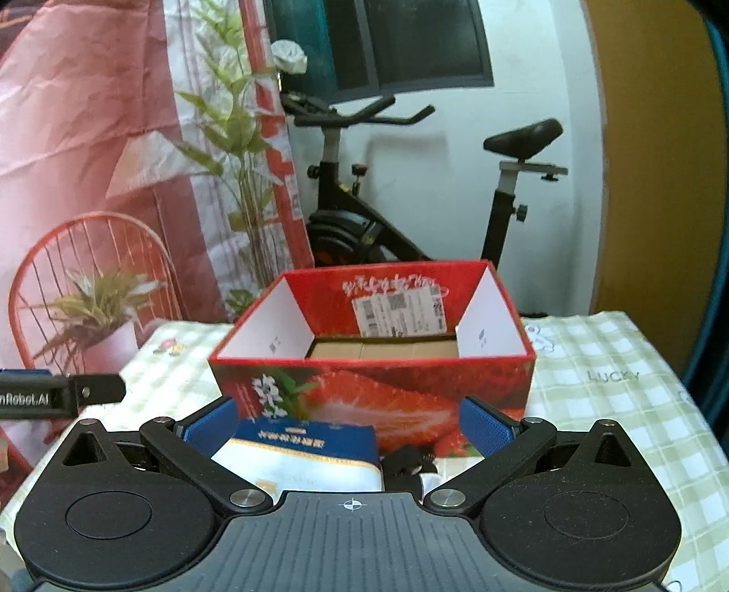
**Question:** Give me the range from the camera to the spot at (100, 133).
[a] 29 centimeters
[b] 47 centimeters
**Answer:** [b] 47 centimeters

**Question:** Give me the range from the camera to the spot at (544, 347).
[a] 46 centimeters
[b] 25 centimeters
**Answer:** [a] 46 centimeters

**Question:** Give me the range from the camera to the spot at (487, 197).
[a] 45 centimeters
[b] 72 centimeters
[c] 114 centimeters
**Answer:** [c] 114 centimeters

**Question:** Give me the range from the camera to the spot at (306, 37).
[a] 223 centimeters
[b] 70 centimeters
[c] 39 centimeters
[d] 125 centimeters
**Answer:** [d] 125 centimeters

